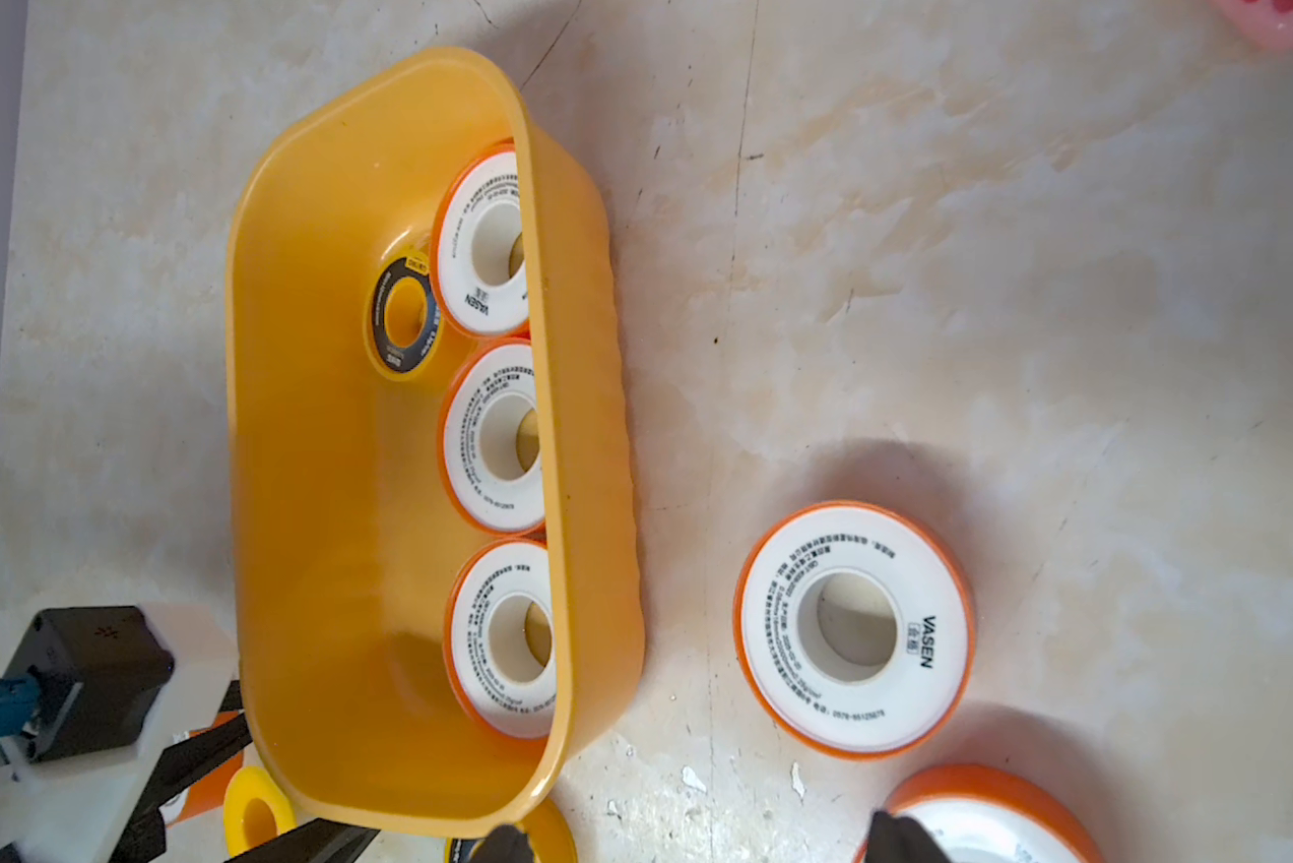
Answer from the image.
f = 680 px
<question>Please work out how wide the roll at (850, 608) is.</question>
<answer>approximately 0.072 meters</answer>
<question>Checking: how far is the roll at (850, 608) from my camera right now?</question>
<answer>approximately 0.228 meters</answer>
